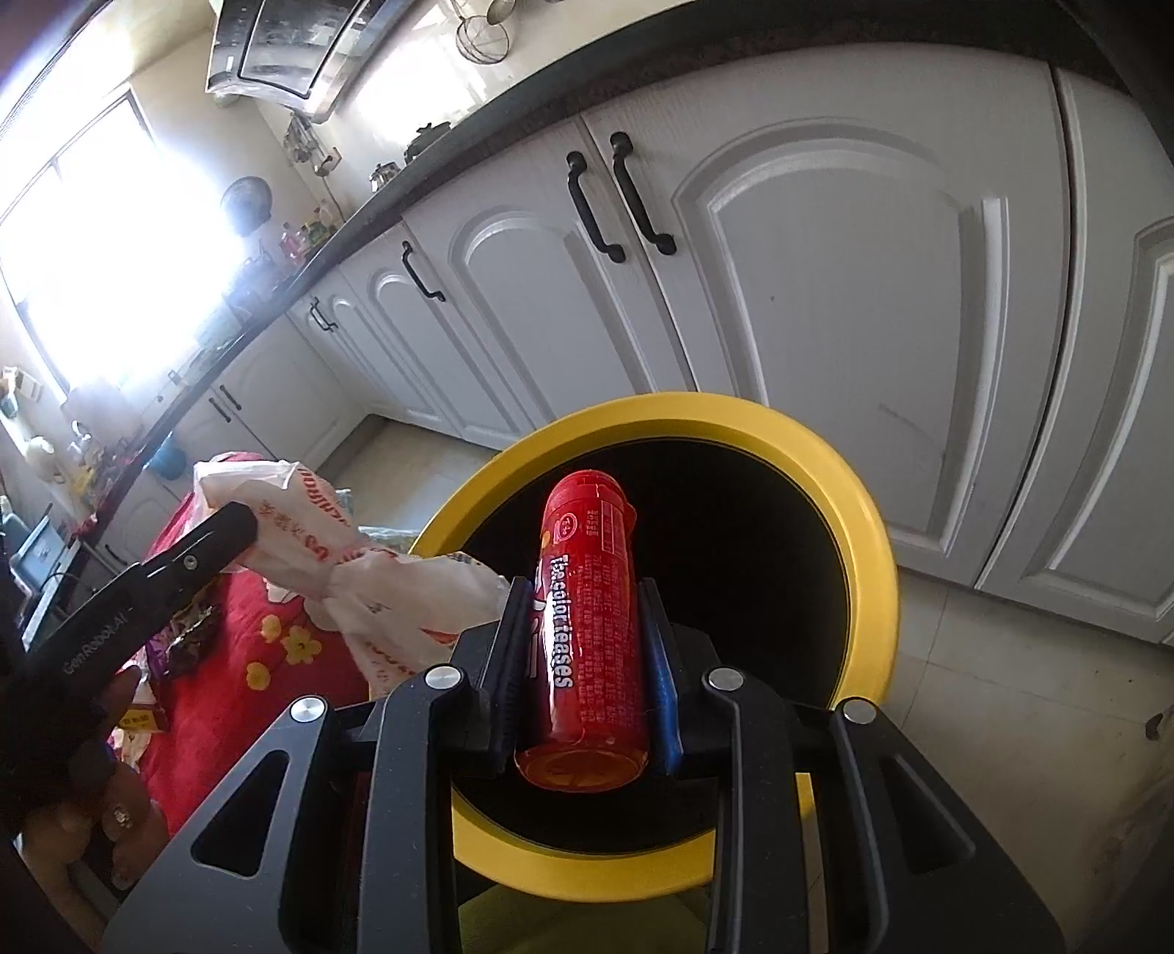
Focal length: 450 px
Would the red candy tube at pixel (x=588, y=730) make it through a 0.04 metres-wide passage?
Yes
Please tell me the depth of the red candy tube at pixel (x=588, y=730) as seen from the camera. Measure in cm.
Approximately 7.6 centimetres
